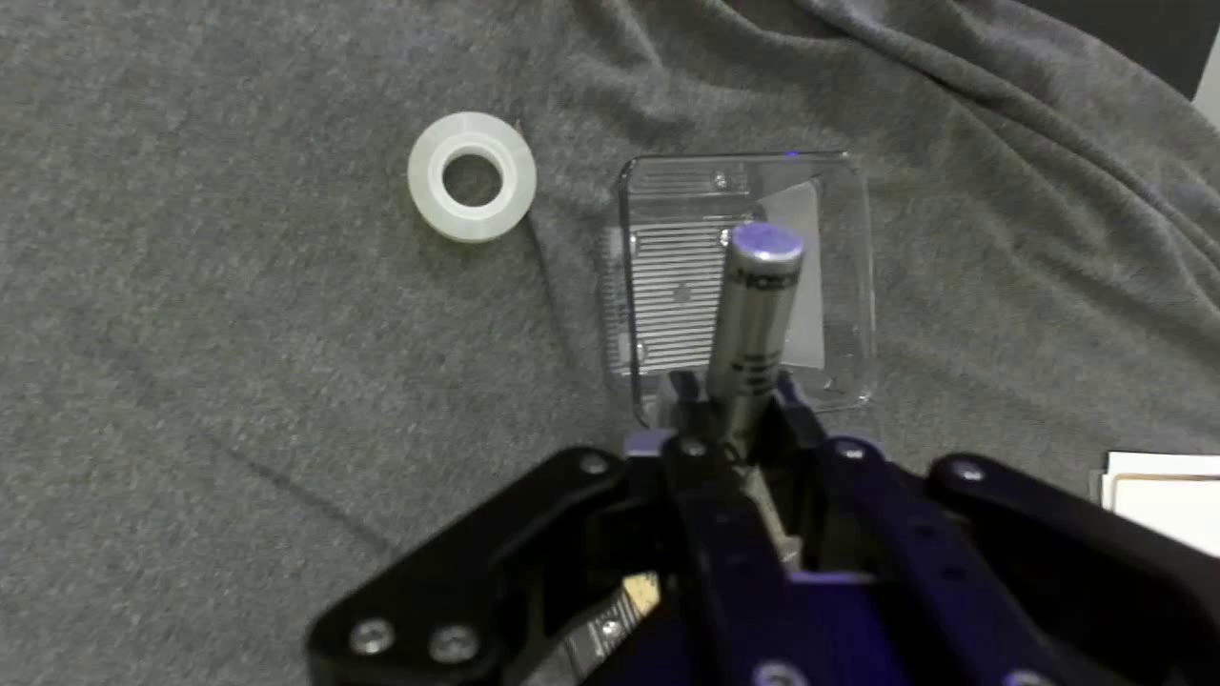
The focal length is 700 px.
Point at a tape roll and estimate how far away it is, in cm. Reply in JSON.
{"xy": [463, 134], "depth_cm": 29.5}
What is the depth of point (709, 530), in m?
0.096
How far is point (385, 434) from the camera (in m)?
0.304
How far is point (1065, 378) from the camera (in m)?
0.395
